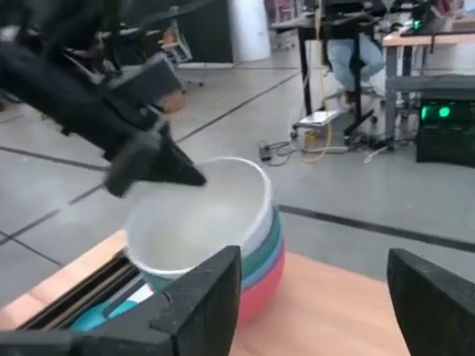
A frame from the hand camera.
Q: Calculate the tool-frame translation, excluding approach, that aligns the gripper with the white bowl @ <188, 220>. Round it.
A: 12 cm to the left, 11 cm down
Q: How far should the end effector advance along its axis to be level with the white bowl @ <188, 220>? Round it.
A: Approx. 27 cm
